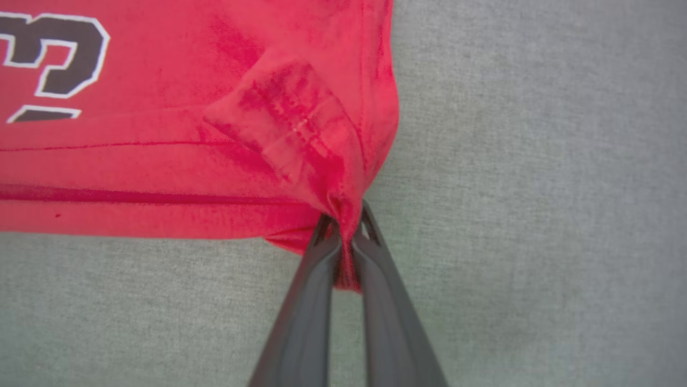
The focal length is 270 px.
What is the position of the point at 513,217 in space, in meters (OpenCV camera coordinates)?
(0.086, 0.014, 0.130)

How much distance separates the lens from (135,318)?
0.403ft

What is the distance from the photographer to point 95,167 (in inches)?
4.55

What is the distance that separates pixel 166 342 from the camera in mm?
124

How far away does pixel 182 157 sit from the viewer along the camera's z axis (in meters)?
0.116

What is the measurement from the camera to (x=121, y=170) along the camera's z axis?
0.378 ft

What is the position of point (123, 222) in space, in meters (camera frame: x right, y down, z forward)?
(-0.101, 0.015, 0.118)

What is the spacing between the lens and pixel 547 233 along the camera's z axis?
130 mm

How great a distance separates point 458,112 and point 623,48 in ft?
0.371

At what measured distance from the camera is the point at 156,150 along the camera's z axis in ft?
0.380

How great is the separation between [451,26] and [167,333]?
0.209 meters

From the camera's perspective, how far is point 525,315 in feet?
0.427

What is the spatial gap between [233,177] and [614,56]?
0.704 feet

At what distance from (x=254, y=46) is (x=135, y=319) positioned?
141mm

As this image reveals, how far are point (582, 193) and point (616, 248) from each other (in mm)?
36

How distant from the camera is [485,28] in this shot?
13.5 centimetres

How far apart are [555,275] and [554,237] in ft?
0.065

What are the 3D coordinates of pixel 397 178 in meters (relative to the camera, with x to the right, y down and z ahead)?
(0.027, -0.006, 0.127)
